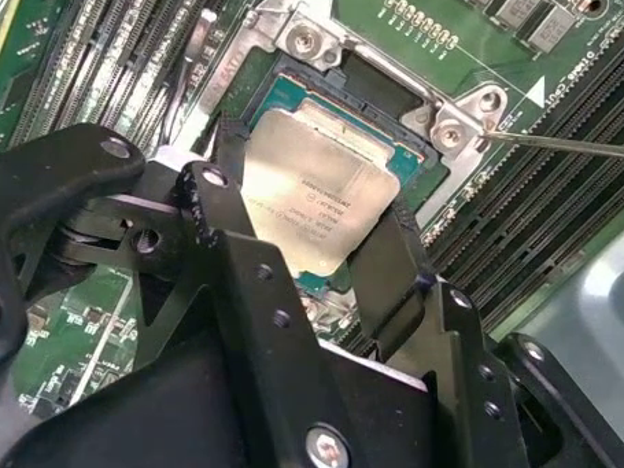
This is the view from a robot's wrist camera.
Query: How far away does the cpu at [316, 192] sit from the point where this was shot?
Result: ~14.9 cm.
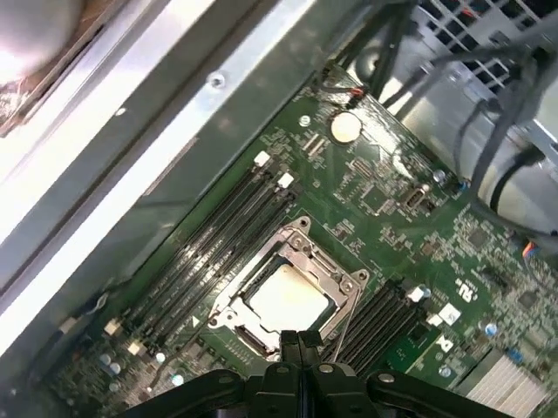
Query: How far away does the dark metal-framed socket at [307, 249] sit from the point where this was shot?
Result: ~23.9 cm.
